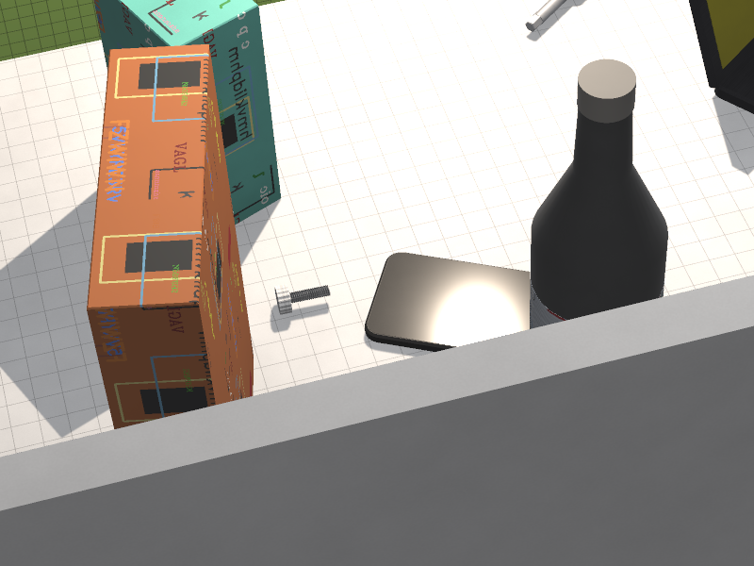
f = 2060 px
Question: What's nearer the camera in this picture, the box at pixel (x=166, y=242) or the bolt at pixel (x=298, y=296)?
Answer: the box

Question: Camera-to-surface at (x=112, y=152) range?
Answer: about 3.5 feet

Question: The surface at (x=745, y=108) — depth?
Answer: about 4.8 feet

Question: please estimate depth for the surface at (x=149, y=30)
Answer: about 4.2 feet

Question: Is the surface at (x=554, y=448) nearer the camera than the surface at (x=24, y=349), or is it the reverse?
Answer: the surface at (x=554, y=448)

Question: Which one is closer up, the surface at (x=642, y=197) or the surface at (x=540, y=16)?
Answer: the surface at (x=642, y=197)

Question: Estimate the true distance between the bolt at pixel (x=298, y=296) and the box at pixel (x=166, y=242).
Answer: about 1.1 feet

